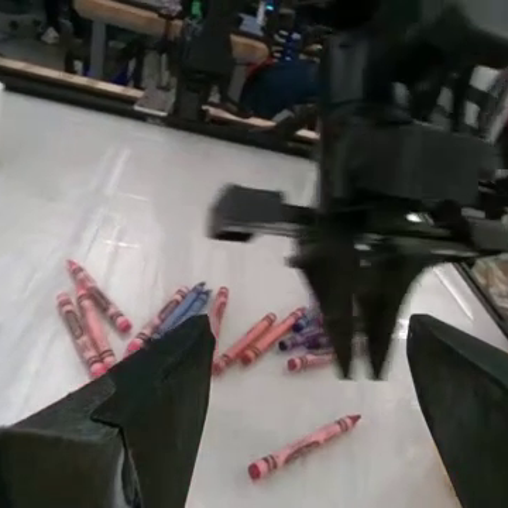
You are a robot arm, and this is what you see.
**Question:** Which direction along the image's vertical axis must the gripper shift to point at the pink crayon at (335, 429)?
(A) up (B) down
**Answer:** (B) down

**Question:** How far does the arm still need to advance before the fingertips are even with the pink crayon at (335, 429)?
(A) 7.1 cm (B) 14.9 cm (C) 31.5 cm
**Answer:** (B) 14.9 cm

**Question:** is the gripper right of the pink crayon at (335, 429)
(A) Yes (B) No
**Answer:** (B) No

